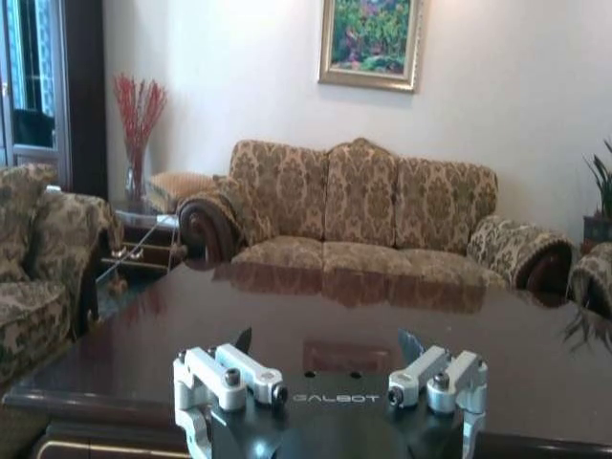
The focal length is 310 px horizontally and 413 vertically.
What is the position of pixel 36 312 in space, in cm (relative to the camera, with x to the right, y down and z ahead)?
(-92.2, 20.7, 104.0)

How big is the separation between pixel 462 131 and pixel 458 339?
2.095 meters

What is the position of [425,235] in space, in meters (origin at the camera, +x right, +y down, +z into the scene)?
(0.861, 0.028, 2.333)

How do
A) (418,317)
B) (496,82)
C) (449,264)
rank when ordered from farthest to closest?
(496,82)
(449,264)
(418,317)

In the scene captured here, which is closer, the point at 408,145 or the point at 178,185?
the point at 178,185

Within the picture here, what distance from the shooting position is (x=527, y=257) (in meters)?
1.759

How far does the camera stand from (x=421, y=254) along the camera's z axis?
2.152 meters

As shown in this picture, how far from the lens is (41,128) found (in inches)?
91.63

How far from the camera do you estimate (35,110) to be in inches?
91.04

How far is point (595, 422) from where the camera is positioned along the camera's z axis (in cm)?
64.3

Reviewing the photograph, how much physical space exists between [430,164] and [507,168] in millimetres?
800

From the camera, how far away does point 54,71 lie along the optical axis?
221.3 centimetres

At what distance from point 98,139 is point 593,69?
4120mm

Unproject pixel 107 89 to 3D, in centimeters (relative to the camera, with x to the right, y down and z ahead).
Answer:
(-174.2, -90.9, 265.8)

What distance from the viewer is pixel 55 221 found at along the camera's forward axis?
1266mm

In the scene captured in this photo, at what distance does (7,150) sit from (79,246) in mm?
1766

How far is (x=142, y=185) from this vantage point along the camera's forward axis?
106.70 inches

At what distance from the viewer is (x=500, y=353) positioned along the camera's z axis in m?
0.878

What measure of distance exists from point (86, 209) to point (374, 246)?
1694mm

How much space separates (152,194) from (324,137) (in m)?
1.406

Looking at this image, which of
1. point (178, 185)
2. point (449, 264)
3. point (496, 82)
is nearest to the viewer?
point (449, 264)

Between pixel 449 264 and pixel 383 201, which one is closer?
pixel 449 264

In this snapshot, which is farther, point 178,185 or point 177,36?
point 177,36
